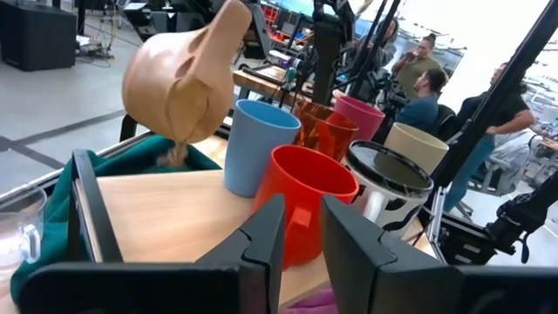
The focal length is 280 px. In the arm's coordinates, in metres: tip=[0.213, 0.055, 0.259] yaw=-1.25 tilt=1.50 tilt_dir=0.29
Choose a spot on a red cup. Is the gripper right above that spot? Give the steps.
Red cup: at (304, 188)
Going straight down, the gripper lands: below the image
Error right in the image ≈ 0.023 m
Error up in the image ≈ 0.100 m
Image right, in the arm's axes = (cos(yaw), sin(yaw)) = (cos(-1.25), sin(-1.25)) = (0.315, -0.949)
Image up, in the arm's axes = (-sin(yaw), cos(yaw)) = (0.949, 0.315)
Move = error right × image right + error up × image up = 0.023 × (0.315, -0.949) + 0.100 × (0.949, 0.315) = (0.102, 0.010) m
Goal = tip + move = (0.213, 0.055) + (0.102, 0.010) = (0.315, 0.065) m
Length of the move = √(0.102² + 0.010²) = 0.102 m
Lined up (within 0.02 m)? 0.102 ≥ 0.02, so no
